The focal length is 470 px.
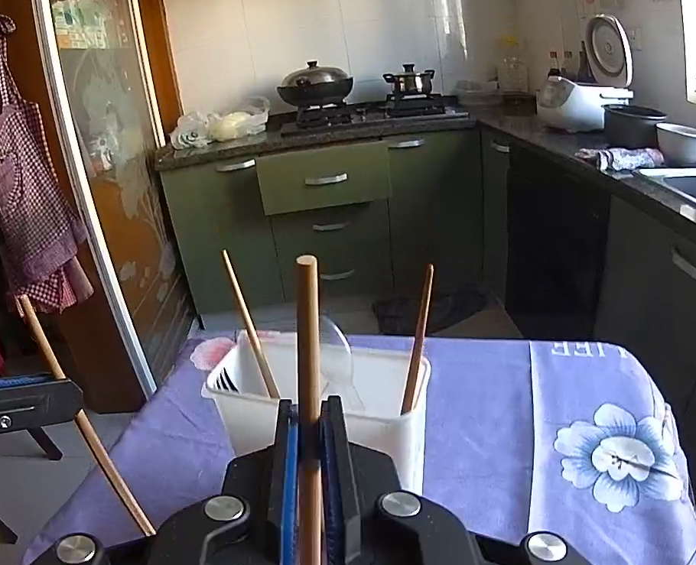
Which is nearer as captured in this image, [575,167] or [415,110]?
[575,167]

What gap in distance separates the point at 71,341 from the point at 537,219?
5.259 ft

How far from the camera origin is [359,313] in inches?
82.84

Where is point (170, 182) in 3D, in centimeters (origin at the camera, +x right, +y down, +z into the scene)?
(-69.2, -40.3, 174.4)

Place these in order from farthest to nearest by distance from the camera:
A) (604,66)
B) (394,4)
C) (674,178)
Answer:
(394,4)
(604,66)
(674,178)

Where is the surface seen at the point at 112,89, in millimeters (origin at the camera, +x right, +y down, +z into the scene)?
(-809, -691, 1407)

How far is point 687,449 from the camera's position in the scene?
71.0cm

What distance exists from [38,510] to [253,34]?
7.195 feet

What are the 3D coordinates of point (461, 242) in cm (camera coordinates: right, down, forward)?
(48.5, -17.0, 196.6)

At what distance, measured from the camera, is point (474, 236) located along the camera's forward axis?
6.411ft

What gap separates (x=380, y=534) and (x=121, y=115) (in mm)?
1746

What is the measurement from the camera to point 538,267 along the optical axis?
143.9cm

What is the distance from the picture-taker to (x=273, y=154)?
5.442ft

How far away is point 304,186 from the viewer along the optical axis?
169.7cm

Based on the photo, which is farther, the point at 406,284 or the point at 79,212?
the point at 406,284

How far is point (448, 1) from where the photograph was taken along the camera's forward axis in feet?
6.646

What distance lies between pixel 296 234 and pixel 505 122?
0.939 metres

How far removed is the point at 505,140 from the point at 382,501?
1617mm

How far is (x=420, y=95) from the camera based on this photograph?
6.363ft

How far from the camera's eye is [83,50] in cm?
119.5

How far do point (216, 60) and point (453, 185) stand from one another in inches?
50.17

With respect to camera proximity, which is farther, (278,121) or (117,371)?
(278,121)

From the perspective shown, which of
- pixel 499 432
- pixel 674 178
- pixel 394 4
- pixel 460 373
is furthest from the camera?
pixel 394 4
